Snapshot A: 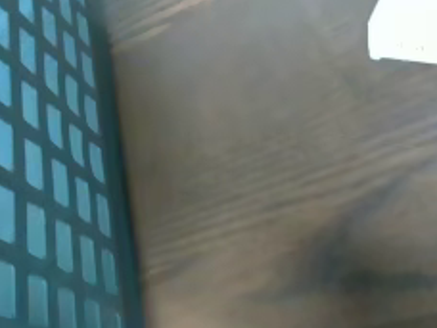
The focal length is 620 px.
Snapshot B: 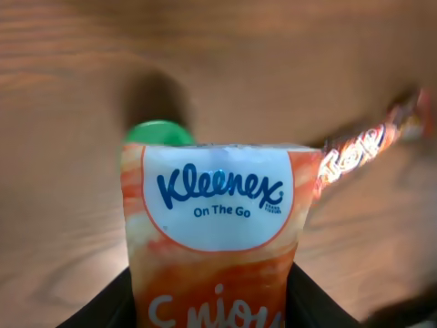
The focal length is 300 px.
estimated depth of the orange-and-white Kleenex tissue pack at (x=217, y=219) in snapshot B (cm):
6.5
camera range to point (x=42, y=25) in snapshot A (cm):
36.2
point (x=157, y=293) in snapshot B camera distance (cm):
6.8
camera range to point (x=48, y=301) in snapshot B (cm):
31.4
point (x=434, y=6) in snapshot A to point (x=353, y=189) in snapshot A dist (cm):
10.6
